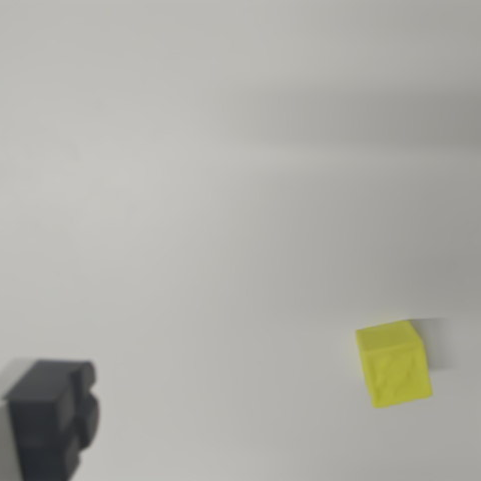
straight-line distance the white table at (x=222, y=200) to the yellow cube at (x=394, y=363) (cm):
21.3
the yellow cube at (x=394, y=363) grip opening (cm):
5.7
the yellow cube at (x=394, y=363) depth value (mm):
450
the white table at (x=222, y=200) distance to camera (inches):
18.4
